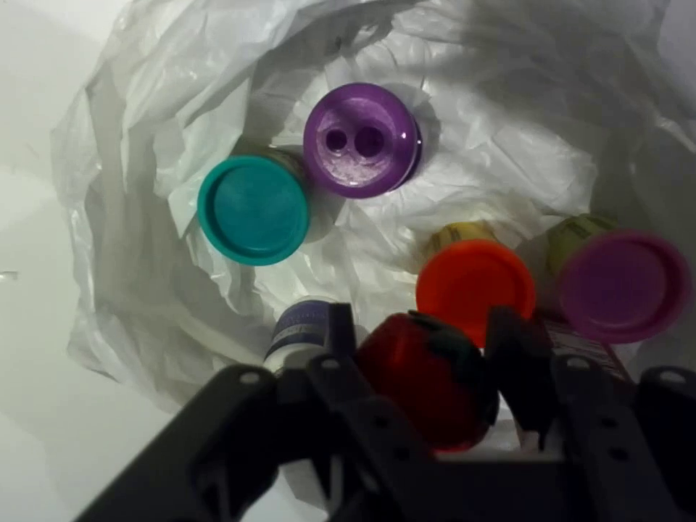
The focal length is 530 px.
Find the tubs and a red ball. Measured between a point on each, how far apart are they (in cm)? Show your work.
Tubs: at (255, 211), depth ≈ 23.8 cm
Red ball: at (409, 384), depth ≈ 14.4 cm
Offset in the image plane ≈ 7.8 cm
Depth offset = 23.8 - 14.4 = 9.4 cm
Straight-line distance = √(offset in the image plane² + depth offset²) = √(7.8² + 9.4²) = 12.2 cm
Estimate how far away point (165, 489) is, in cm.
8.6
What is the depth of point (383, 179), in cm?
21.1
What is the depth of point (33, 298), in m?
0.340
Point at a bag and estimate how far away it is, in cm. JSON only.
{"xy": [497, 137], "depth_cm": 24.9}
